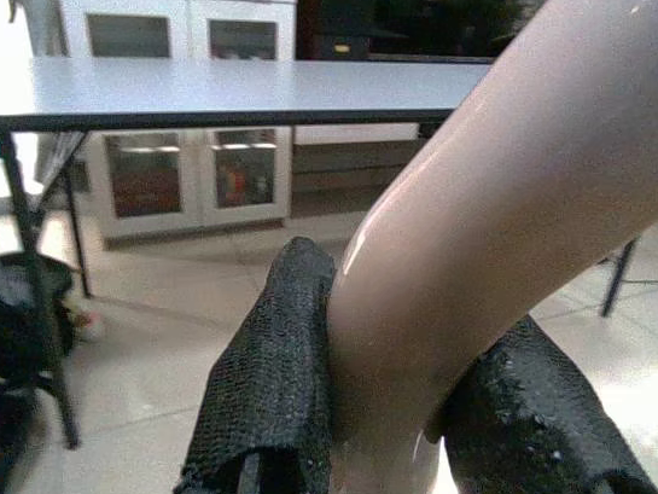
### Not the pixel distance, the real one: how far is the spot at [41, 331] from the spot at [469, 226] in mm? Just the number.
931

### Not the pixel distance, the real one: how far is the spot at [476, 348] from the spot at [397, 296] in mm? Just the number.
12

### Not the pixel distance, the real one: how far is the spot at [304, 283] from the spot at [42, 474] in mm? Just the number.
1046

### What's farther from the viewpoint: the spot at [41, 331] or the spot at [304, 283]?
spot at [41, 331]

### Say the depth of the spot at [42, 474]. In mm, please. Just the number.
891

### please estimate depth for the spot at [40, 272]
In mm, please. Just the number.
797

